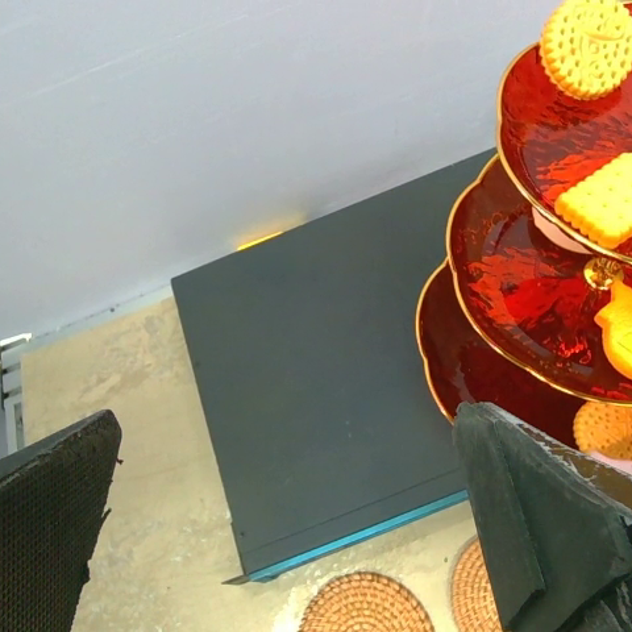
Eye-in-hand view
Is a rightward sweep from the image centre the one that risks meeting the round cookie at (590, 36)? yes
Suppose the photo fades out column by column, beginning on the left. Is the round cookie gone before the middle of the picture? no
